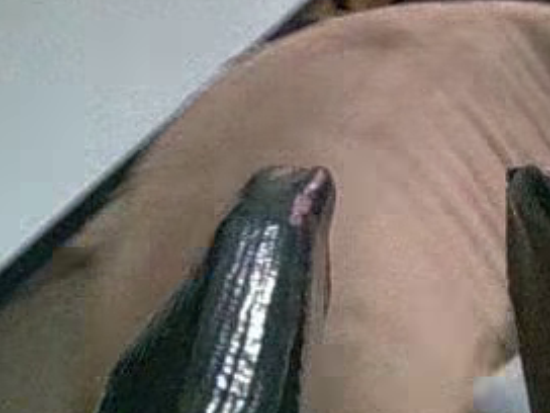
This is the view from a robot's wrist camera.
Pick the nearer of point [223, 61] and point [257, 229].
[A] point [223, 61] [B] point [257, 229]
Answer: [B]
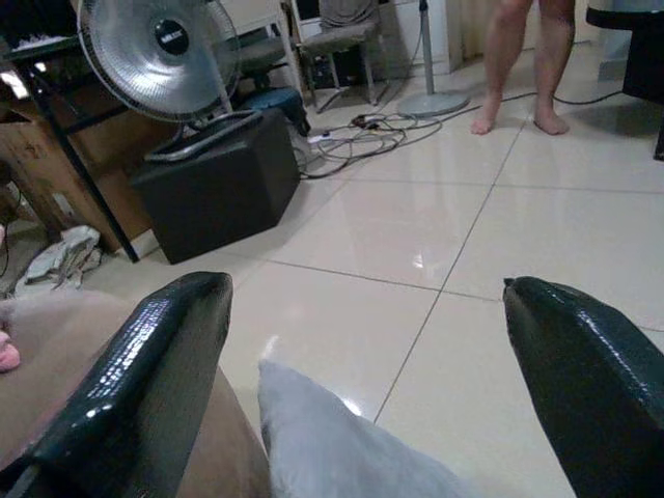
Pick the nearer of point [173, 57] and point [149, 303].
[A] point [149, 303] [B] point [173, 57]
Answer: [A]
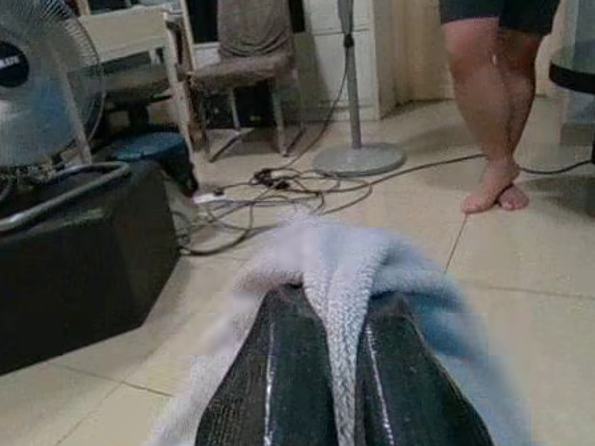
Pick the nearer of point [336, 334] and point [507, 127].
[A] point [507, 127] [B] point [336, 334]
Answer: [B]
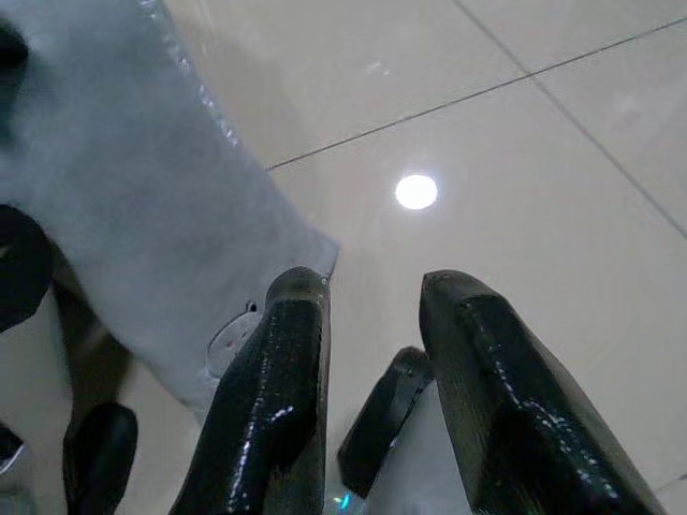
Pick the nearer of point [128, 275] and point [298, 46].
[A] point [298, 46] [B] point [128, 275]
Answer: [B]
